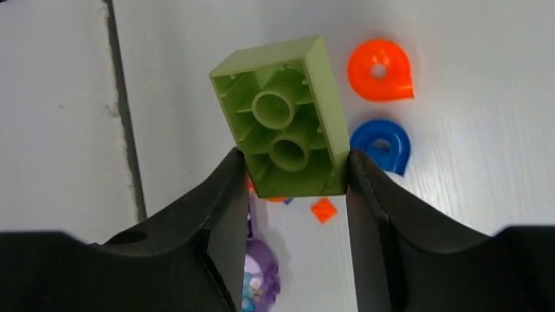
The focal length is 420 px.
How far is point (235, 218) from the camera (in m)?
0.10
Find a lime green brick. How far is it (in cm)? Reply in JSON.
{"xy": [276, 91], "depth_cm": 12.1}
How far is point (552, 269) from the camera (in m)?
0.03
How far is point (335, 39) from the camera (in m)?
0.34
